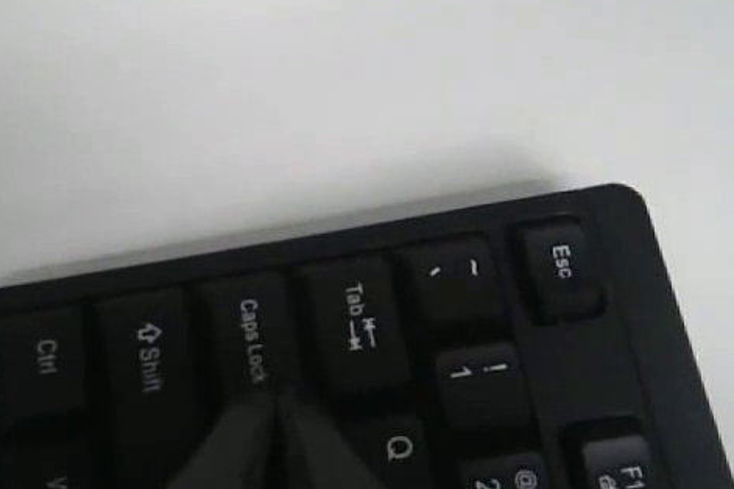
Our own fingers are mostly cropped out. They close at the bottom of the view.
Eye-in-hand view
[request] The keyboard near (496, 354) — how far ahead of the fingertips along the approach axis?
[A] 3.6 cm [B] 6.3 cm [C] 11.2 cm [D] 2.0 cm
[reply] [D] 2.0 cm
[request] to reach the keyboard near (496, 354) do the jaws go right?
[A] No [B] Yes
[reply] [B] Yes
